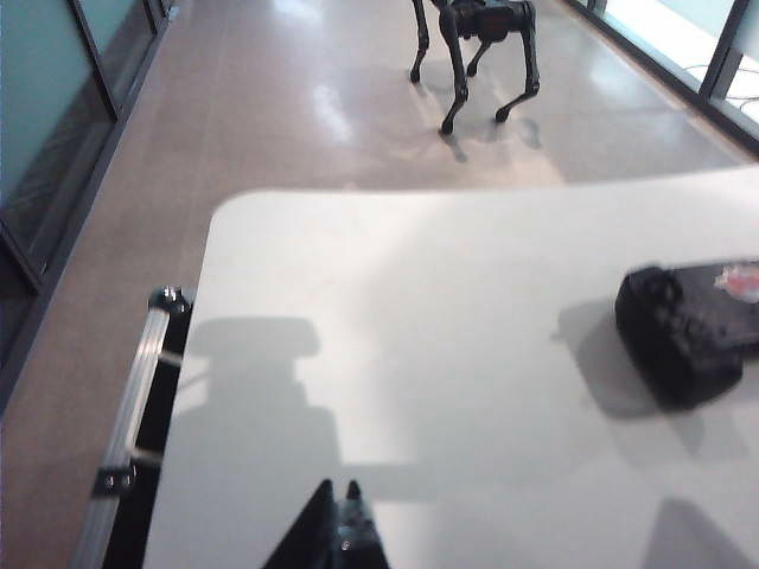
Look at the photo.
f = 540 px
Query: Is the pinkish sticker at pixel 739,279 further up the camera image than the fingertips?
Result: yes
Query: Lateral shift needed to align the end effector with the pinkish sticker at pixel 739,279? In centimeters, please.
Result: right by 26.8 centimeters
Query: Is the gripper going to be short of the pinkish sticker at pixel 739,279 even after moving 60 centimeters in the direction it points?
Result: no
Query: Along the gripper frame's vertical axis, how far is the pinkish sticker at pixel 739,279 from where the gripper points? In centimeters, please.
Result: down by 11.2 centimeters
